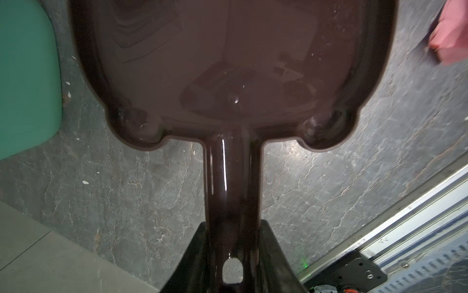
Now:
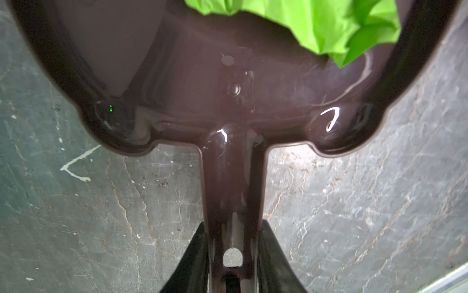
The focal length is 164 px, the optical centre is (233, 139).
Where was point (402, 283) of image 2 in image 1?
[366, 217]
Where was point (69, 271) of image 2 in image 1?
[125, 178]
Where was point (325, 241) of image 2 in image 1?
[324, 175]
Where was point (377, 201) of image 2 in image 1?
[361, 148]
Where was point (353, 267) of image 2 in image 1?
[337, 200]
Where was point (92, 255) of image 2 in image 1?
[151, 165]
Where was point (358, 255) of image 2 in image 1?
[342, 189]
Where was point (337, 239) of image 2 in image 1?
[331, 175]
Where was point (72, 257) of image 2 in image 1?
[134, 165]
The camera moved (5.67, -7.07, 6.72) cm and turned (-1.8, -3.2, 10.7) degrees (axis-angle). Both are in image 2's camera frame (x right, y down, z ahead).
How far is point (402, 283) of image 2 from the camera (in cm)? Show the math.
In image 1: (366, 217)
Lens distortion: small, but non-square pixels can throw off triangulation
Estimated depth ≈ 15.8 cm
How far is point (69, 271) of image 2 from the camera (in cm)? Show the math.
In image 1: (125, 178)
Lens distortion: small, but non-square pixels can throw off triangulation
Estimated depth ≈ 19.6 cm
